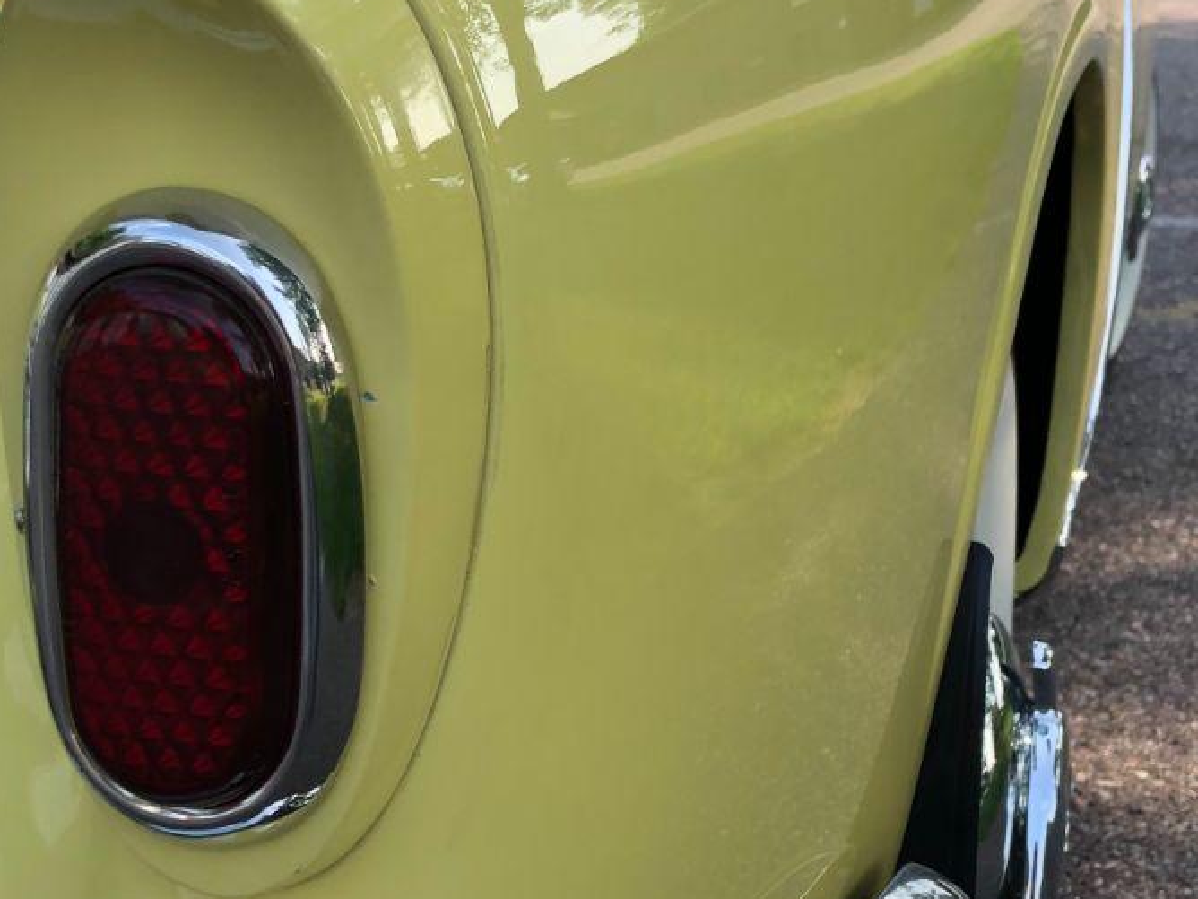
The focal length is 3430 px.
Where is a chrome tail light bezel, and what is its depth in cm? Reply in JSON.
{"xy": [320, 492], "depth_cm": 98.6}
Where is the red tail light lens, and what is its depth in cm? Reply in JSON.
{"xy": [180, 541], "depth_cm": 100.2}
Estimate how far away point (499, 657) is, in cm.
101.8
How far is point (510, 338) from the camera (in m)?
0.999
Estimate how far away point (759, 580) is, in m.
1.103
